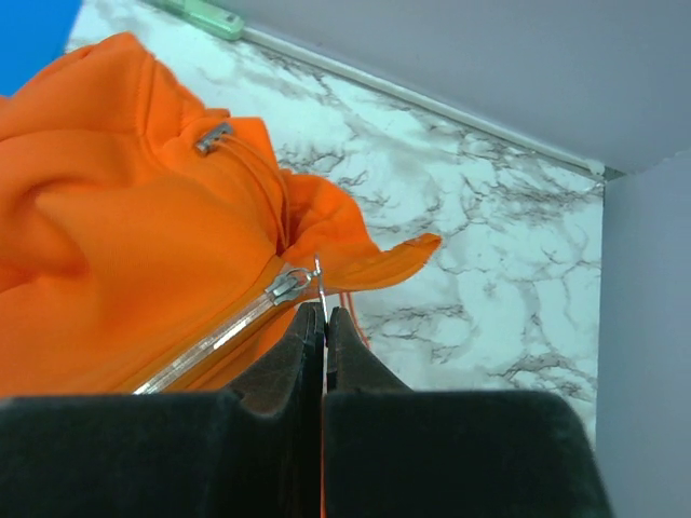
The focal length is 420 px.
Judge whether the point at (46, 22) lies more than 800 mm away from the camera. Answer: no
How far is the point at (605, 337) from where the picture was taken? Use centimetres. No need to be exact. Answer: 46 cm
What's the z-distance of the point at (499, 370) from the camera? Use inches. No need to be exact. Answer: 16 in
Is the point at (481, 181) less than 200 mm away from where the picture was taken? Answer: no
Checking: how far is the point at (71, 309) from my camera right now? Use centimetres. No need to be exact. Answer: 23 cm
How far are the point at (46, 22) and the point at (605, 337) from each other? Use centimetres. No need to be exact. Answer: 59 cm
